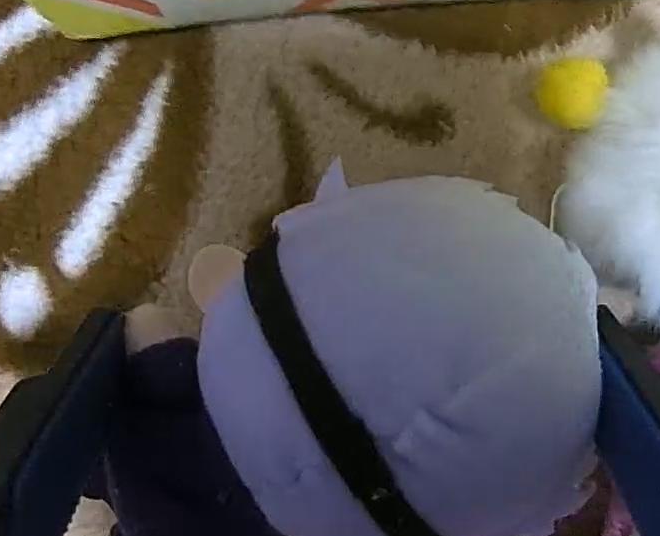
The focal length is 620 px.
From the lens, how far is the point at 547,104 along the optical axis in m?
0.122

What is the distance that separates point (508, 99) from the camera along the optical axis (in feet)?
0.469

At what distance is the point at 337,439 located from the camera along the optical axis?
86 millimetres

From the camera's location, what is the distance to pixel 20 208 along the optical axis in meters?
0.149

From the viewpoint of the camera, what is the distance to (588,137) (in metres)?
0.110

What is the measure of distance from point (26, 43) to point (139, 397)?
0.108m

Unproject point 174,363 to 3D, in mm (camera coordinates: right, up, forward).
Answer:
(-27, -17, 105)

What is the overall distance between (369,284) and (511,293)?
2.1 centimetres

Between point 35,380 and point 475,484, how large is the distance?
0.228 feet

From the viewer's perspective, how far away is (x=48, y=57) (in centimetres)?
15.0

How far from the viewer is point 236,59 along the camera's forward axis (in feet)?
0.486

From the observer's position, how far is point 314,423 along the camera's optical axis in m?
0.086

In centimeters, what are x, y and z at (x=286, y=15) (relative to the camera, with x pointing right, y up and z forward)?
(-1.1, 6.2, 14.4)

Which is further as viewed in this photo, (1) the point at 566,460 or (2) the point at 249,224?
(2) the point at 249,224

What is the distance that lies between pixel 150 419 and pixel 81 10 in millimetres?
93

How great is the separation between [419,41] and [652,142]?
7.0 centimetres

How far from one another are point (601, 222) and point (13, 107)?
0.486ft

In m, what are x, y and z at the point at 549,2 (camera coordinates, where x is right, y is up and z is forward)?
(0.058, 0.068, 0.143)

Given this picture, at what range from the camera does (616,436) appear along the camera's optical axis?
89 mm

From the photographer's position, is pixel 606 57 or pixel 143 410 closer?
pixel 143 410
